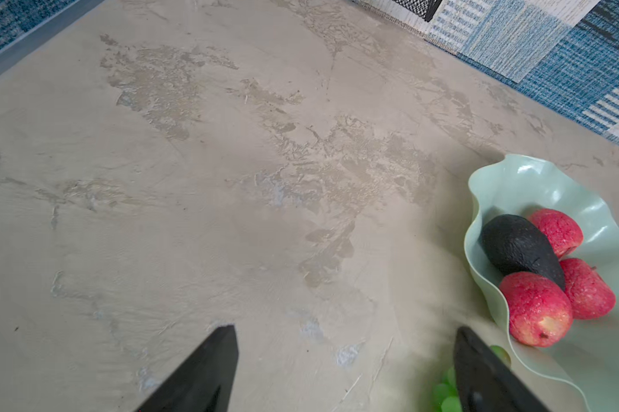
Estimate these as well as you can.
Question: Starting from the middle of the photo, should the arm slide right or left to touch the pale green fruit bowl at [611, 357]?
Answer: Right

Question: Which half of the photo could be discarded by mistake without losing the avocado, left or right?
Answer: Left

